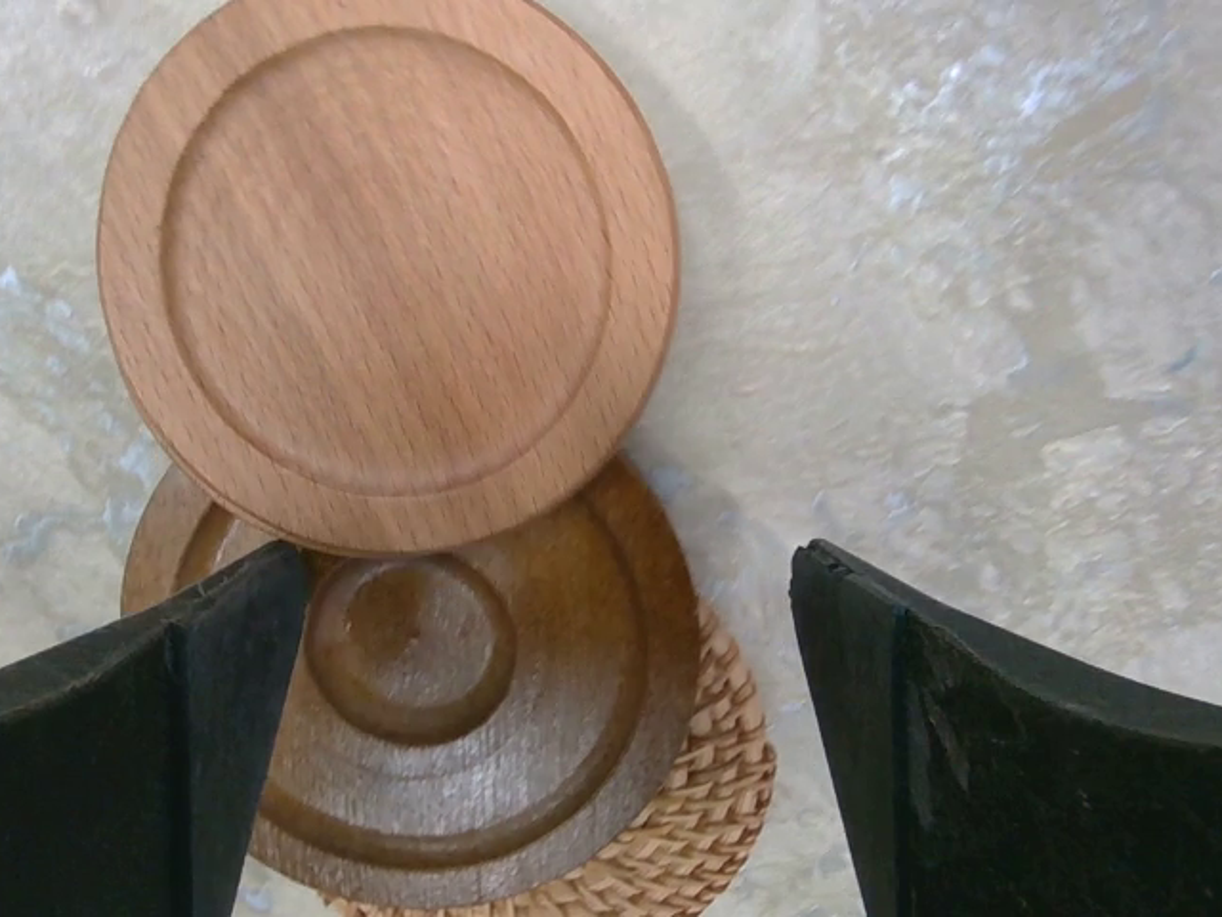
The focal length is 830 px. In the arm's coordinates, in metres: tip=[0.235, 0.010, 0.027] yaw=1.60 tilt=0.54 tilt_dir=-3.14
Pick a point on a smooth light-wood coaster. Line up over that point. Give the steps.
Smooth light-wood coaster: at (386, 239)
Going straight down, the gripper lands at: (546, 544)
Gap right in the image ≈ -0.026 m
Gap up in the image ≈ 0.055 m
Image right, in the arm's axes = (cos(yaw), sin(yaw)) = (cos(1.60), sin(1.60)) = (-0.029, 1.000)
Image up, in the arm's axes = (-sin(yaw), cos(yaw)) = (-1.000, -0.029)
Move = gap right × image right + gap up × image up = -0.026 × (-0.029, 1.000) + 0.055 × (-1.000, -0.029) = (-0.054, -0.028) m
Goal = tip + move = (0.235, 0.010) + (-0.054, -0.028) = (0.181, -0.018) m
Length of the move = √((-0.054)² + (-0.028)²) = 0.061 m
Already lined up (within 0.02 m)? 0.061 ≥ 0.02, so no
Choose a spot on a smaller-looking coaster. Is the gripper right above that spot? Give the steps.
Smaller-looking coaster: at (667, 868)
Going straight down, the gripper lands at: (546, 544)
Gap right in the image ≈ 0.027 m
Gap up in the image ≈ -0.082 m
Image right, in the arm's axes = (cos(yaw), sin(yaw)) = (cos(1.60), sin(1.60)) = (-0.029, 1.000)
Image up, in the arm's axes = (-sin(yaw), cos(yaw)) = (-1.000, -0.029)
Move = gap right × image right + gap up × image up = 0.027 × (-0.029, 1.000) + (-0.082) × (-1.000, -0.029) = (0.081, 0.029) m
Goal = tip + move = (0.235, 0.010) + (0.081, 0.029) = (0.316, 0.039) m
Length of the move = √(0.081² + 0.029²) = 0.086 m
Lined up (within 0.02 m)? 0.086 ≥ 0.02, so no
